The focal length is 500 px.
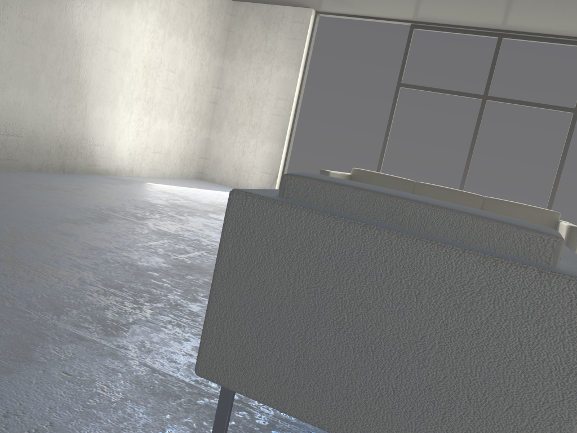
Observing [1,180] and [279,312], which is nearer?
[279,312]

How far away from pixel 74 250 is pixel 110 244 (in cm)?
27

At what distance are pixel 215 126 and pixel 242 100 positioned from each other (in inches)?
21.4

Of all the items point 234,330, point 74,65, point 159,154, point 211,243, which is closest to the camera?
point 234,330

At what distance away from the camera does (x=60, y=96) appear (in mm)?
4693

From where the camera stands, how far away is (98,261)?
2.35 meters

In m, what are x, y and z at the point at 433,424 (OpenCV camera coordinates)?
(0.27, 0.39, 0.93)

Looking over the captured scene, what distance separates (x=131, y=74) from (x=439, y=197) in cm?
352

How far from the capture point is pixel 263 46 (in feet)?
22.0

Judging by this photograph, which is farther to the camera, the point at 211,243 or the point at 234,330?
the point at 211,243

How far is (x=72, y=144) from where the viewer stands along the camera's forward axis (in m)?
4.97

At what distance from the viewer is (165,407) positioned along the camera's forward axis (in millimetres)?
1269

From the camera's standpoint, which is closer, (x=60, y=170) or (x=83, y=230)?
(x=83, y=230)

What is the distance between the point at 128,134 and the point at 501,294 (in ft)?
17.5

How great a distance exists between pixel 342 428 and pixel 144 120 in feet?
17.6

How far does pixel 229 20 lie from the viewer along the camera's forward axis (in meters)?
6.88

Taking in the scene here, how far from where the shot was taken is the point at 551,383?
85 cm

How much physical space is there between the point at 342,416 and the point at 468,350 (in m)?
0.29

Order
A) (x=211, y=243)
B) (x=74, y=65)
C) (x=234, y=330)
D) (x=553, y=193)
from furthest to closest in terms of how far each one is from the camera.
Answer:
(x=553, y=193)
(x=74, y=65)
(x=211, y=243)
(x=234, y=330)

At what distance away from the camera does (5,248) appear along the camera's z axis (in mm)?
2250

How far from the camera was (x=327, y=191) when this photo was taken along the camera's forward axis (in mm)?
1063

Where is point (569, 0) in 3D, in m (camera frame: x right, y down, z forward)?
(2.51, -1.93, 4.46)

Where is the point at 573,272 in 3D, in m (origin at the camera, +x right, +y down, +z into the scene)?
(0.51, 0.10, 0.89)
